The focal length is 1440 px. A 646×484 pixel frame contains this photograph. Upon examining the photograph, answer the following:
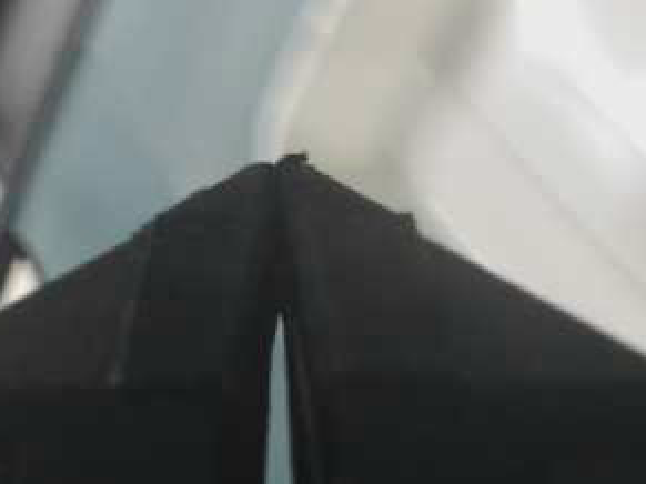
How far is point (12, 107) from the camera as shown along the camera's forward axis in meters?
0.839

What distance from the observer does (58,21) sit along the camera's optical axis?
30.64 inches

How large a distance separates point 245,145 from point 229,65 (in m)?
0.041

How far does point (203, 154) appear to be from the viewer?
631mm

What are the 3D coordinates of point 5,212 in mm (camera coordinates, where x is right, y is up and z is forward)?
(-181, 17, 814)

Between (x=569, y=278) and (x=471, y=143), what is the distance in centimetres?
6.7

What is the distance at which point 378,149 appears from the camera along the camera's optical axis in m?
0.518

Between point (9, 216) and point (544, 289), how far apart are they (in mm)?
448

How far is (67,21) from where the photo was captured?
76.9 centimetres

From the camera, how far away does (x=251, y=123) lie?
1.965 feet

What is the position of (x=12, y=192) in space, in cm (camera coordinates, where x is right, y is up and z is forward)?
(-17.6, 2.8, 80.9)

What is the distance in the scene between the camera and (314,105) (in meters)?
0.513

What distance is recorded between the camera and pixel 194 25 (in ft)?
2.143

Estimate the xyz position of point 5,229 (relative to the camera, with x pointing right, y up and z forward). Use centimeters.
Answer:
(-18.2, 0.7, 81.9)

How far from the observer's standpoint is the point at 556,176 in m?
0.440

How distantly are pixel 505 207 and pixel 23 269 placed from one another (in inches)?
16.70

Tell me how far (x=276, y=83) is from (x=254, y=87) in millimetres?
17
